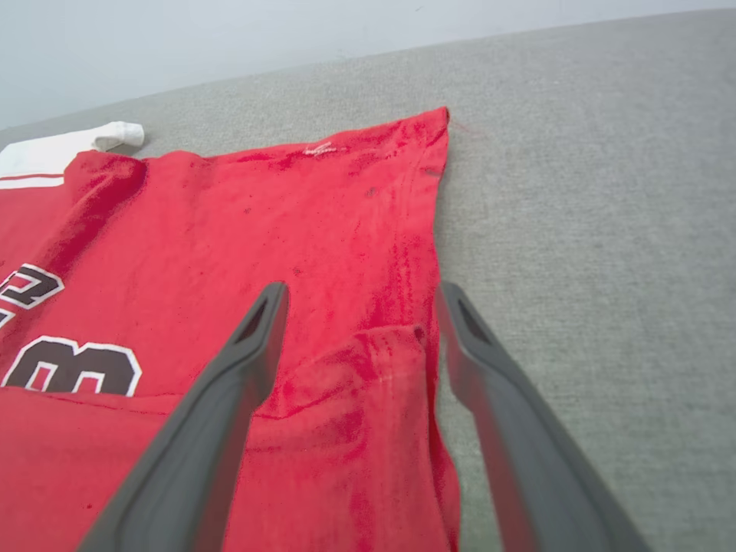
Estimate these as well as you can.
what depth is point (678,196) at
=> 0.175 m
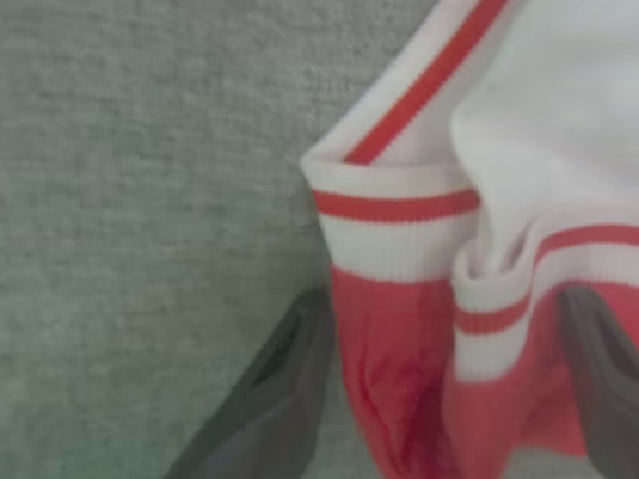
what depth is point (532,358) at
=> 0.095 m
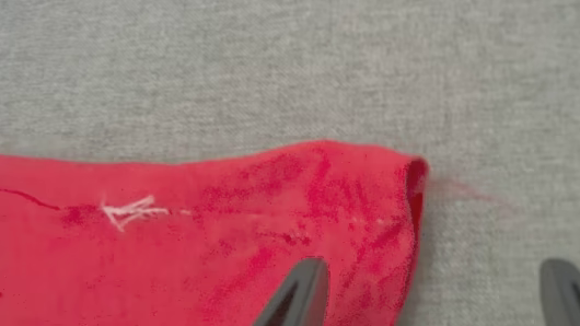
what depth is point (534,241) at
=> 0.117 m
